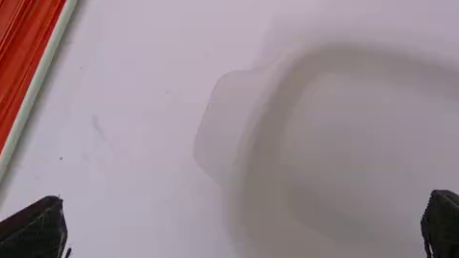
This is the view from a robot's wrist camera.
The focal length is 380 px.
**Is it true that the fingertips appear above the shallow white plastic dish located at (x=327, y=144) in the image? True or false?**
false

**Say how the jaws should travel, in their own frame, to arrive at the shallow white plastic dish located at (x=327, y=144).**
right 50mm, down 66mm, forward 120mm

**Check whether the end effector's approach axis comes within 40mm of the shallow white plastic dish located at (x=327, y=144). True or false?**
false

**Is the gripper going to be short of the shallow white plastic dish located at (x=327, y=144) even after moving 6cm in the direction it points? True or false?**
true

